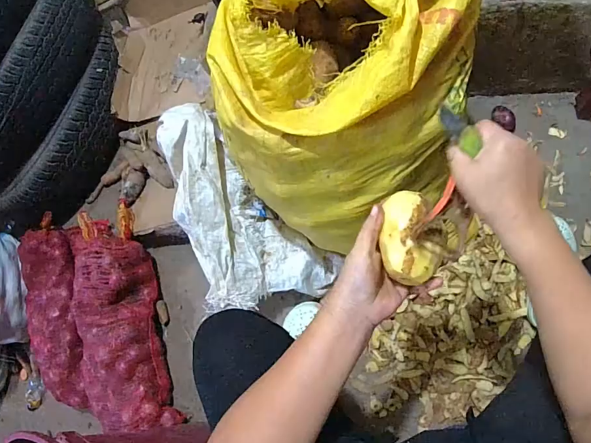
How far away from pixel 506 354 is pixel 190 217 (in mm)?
699

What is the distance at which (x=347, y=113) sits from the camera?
1.560 feet

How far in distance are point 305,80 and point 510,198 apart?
1.312ft

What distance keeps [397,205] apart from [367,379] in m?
0.57

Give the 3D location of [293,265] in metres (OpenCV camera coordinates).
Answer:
(-0.005, 0.091, 0.845)

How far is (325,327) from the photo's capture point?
378 millimetres

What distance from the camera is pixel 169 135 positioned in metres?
0.80

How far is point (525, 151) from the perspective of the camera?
30.5cm

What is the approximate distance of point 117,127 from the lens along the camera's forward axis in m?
1.08

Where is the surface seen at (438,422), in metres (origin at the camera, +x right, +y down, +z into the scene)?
(0.284, 0.435, 0.740)

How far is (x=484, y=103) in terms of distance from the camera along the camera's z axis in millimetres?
904

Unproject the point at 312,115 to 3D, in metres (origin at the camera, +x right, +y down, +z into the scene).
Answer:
(0.020, -0.144, 0.533)

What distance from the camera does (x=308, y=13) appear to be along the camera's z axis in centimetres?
65.5

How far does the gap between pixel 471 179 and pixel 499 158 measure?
1.22 inches

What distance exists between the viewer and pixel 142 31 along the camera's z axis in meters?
1.21

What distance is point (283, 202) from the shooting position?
2.200 feet
